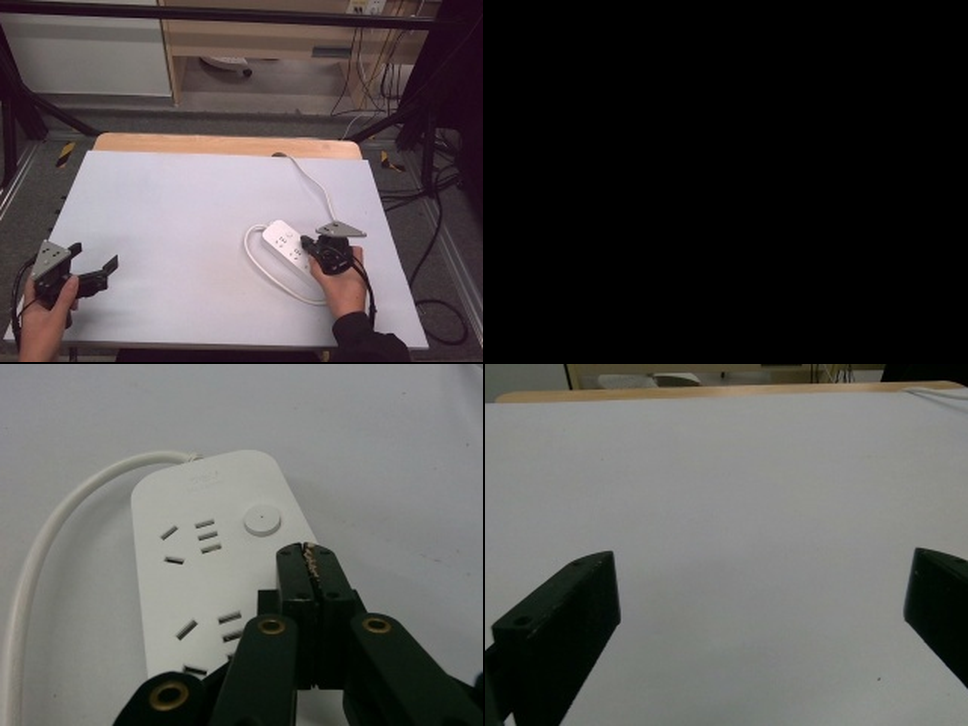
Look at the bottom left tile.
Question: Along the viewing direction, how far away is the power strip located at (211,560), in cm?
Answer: Roughly 12 centimeters

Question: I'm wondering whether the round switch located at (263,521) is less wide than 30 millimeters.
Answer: Yes

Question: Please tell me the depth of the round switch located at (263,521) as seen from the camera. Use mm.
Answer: Roughly 129 millimeters

